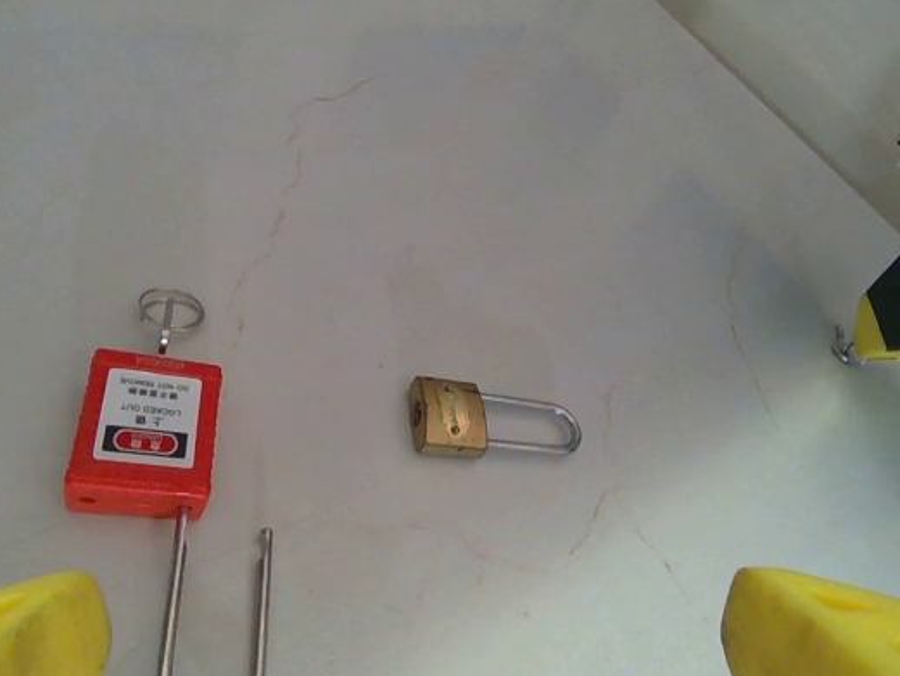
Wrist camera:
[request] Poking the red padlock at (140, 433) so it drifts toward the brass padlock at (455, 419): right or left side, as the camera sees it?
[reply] left
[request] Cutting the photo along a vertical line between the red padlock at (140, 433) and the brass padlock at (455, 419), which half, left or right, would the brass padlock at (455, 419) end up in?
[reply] right
